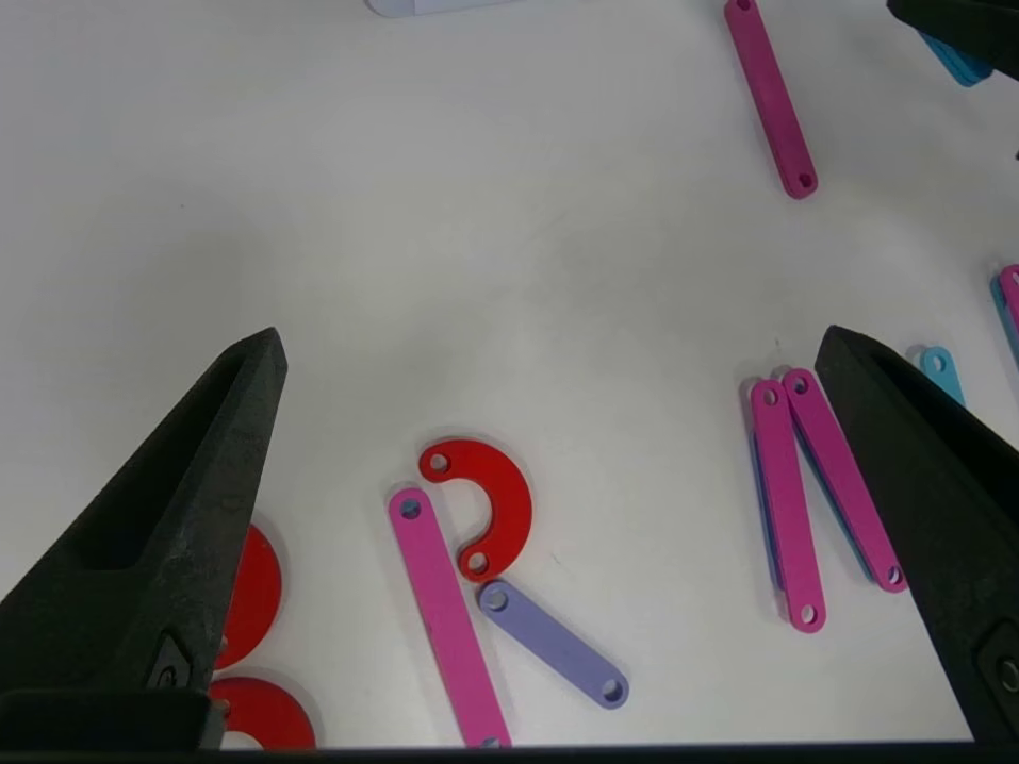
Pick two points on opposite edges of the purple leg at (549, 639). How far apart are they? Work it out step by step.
Actual size ≈ 8.9 cm
Opposite edges: (482, 586), (625, 700)
Size in the image = √((625 − 482)² + (700 − 586)²) = 183 px
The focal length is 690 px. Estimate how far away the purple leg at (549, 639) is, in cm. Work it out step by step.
Depth = focal length × actual size ÷ size in the image = 690 × 8.9 ÷ 183 = 33.6 cm
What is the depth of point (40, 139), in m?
0.326
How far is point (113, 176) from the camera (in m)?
0.329
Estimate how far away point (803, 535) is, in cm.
35.5
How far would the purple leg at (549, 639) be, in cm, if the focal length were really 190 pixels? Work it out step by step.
Depth = focal length × actual size ÷ size in the image = 190 × 8.9 ÷ 183 = 9.2 cm
